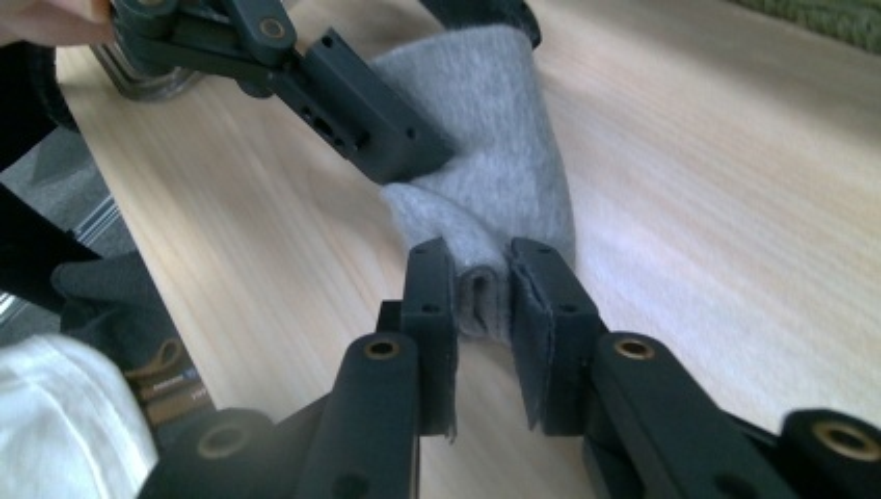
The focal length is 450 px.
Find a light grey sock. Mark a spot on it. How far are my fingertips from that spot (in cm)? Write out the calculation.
Where the fingertips would meet: at (475, 274), depth ≈ 11.2 cm
Light grey sock: at (491, 200), depth ≈ 9.6 cm
Ahead = object depth − fingertip depth = 9.6 − 11.2 = -1.6 cm
Right of the fingertips ≈ 0.2 cm
Down from the fingertips ≈ -1.7 cm
Distance = √(ahead² + right² + down²) = √((-1.6)² + 0.2² + (-1.7)²) = 2.3 cm
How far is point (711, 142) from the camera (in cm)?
12.4
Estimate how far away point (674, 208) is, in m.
0.120
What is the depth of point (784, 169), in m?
0.115
